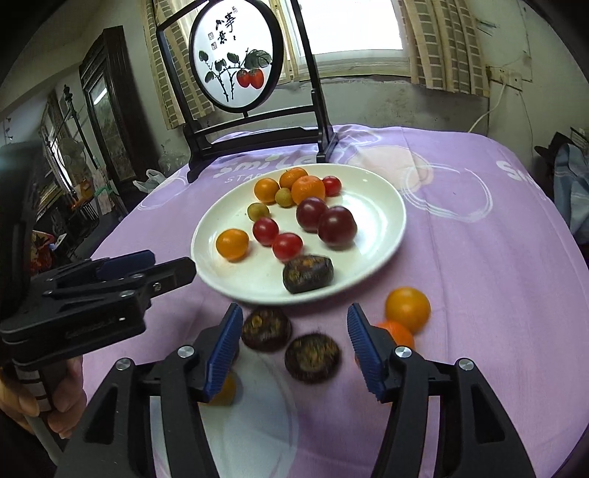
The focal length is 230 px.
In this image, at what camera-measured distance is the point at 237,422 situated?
13.7 cm

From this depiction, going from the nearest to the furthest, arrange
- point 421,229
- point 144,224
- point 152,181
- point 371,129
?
point 421,229
point 144,224
point 371,129
point 152,181

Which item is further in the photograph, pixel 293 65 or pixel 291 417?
pixel 293 65

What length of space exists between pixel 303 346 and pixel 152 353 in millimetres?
171

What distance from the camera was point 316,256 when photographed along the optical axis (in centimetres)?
19.7

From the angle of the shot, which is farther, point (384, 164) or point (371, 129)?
point (371, 129)

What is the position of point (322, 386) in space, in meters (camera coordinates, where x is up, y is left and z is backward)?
(-0.103, -0.020, -0.149)

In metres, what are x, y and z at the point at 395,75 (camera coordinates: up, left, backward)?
(0.744, -0.423, -0.682)

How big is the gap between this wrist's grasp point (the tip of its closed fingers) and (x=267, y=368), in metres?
0.077

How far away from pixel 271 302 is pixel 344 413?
10.3 cm

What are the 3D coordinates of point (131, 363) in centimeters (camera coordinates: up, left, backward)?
(-4.3, 6.2, -6.2)

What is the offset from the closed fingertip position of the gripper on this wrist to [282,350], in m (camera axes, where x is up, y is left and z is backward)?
(-0.048, 0.012, -0.049)

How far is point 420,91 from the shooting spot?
68.4 cm

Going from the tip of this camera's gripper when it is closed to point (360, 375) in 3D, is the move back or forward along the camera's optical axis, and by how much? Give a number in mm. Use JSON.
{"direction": "forward", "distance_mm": 20}

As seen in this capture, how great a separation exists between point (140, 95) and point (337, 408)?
6.080ft

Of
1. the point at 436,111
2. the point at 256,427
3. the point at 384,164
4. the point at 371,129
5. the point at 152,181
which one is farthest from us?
the point at 152,181

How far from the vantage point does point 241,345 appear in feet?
0.618

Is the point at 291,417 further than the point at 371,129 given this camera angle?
No

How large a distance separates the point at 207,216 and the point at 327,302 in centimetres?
20.3

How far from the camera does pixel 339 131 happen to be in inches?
19.65

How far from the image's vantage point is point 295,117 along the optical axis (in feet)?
3.220

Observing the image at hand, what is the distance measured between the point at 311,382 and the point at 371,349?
0.303 ft

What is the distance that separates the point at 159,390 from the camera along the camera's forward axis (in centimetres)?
6.1

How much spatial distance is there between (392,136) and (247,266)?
41.0 cm

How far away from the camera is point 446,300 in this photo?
0.551ft

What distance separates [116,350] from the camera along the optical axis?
200 mm

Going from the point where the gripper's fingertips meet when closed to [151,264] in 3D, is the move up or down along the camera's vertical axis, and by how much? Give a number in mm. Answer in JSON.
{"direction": "up", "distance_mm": 24}
